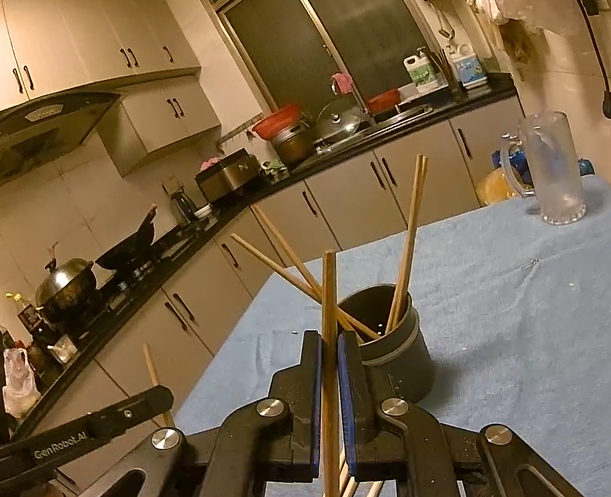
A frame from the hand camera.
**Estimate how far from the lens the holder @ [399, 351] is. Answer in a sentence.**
The camera is 26 cm from the holder @ [399, 351].

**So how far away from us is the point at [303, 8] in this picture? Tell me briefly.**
171 cm, roughly.

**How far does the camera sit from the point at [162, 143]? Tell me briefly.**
Somewhere near 166 cm.

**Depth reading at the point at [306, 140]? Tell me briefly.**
192 cm from the camera.

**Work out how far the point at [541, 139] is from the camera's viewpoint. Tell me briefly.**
About 35 cm from the camera.

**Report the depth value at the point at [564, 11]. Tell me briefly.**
35 cm from the camera.

